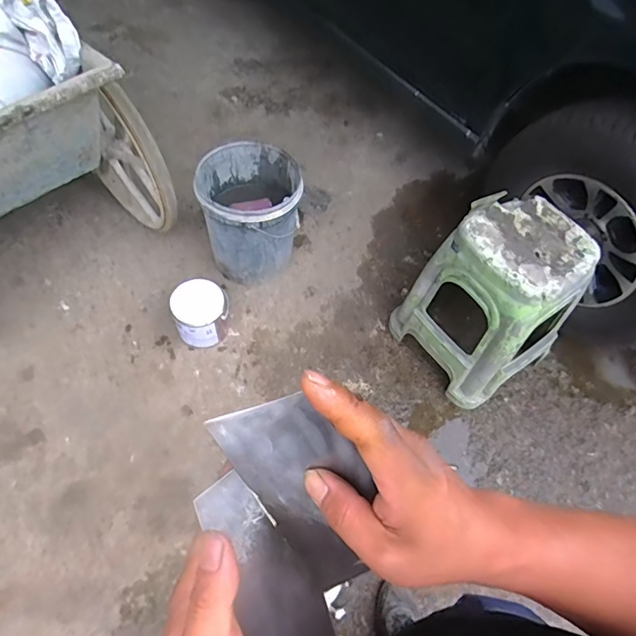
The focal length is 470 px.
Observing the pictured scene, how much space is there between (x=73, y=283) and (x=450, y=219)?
1441mm

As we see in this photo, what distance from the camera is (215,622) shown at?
21.6 cm

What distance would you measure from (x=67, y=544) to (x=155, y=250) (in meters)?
0.952

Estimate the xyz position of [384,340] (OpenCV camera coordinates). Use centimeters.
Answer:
(22.6, 7.5, 160.7)

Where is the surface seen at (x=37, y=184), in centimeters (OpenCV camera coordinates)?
(-72.9, -34.8, 123.3)

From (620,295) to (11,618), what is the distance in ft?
6.010

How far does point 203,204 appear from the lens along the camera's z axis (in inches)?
54.21

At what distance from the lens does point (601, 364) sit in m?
1.723

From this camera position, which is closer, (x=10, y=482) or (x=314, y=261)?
(x=10, y=482)

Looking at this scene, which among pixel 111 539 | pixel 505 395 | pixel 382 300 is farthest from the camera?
pixel 382 300

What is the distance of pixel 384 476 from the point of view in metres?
0.235

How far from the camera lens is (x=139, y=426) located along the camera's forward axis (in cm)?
140.2

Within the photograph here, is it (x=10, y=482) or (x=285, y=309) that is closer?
(x=10, y=482)

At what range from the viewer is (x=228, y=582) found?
8.82 inches

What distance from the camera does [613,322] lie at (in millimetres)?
1456

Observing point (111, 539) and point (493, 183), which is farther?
point (493, 183)

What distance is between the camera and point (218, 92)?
2.222 meters

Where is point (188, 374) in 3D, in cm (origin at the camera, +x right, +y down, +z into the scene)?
(-40.6, 17.8, 148.9)

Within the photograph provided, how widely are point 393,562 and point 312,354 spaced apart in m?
1.304

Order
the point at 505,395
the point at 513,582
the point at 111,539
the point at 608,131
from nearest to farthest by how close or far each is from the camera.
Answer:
the point at 513,582
the point at 608,131
the point at 111,539
the point at 505,395

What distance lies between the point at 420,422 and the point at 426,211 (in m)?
0.928

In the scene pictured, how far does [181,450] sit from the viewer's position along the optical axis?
4.594 ft

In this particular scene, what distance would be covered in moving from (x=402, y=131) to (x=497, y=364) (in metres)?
1.286
